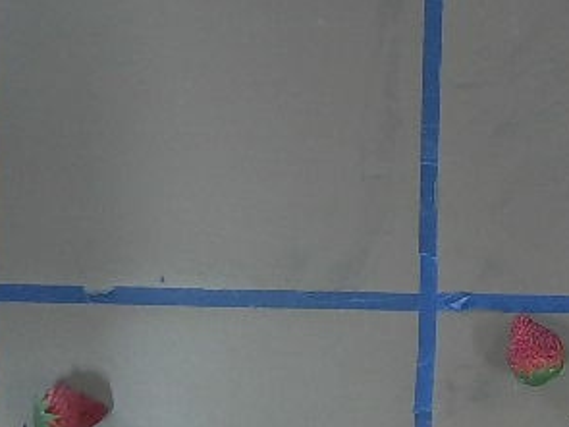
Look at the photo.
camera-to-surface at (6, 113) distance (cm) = 52
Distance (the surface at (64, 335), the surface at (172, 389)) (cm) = 7
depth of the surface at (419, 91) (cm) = 49
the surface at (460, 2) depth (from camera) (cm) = 49
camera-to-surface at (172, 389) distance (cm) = 51
